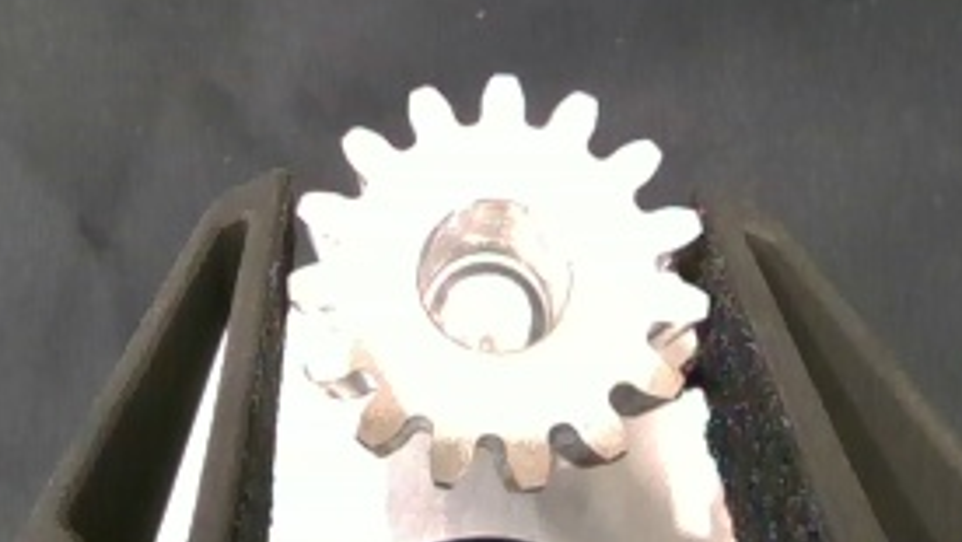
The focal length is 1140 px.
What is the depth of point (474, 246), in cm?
11.7
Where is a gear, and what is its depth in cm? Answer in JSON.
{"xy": [505, 305], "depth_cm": 12.0}
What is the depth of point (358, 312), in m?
0.109
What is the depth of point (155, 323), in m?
0.098
